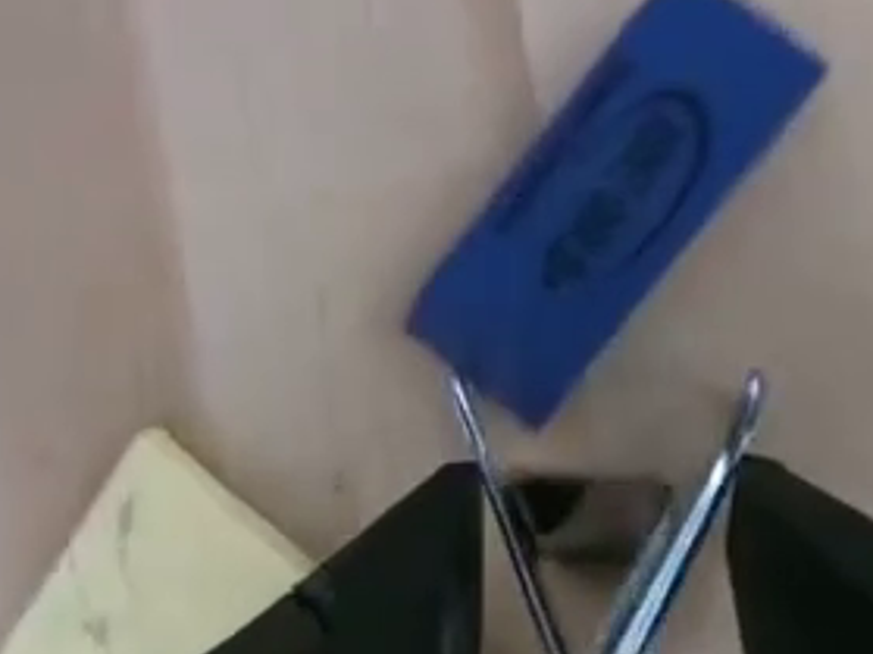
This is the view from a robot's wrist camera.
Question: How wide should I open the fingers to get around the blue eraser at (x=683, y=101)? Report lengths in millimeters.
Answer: Around 19 mm.

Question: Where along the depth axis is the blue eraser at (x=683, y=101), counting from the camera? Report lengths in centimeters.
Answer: Around 10.4 cm.

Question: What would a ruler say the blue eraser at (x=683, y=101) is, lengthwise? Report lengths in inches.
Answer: Around 1.9 in.

